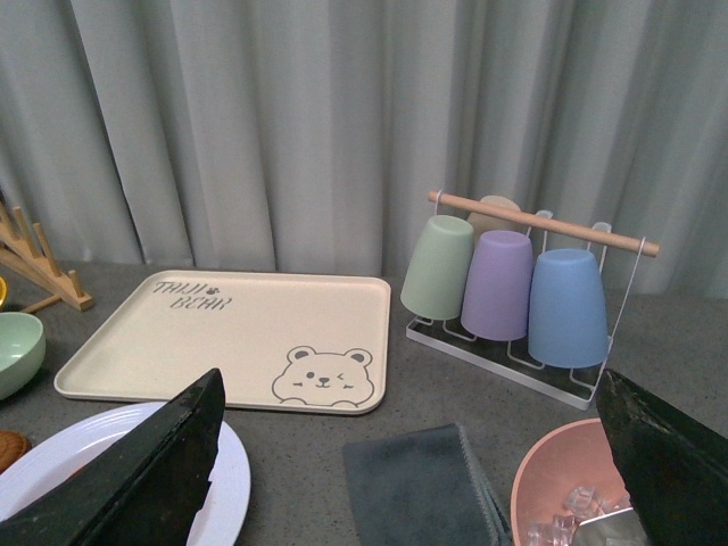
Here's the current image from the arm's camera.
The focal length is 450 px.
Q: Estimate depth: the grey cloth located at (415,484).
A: 400 mm
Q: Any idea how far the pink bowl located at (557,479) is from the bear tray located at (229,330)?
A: 436 mm
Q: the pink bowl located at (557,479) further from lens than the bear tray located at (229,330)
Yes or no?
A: No
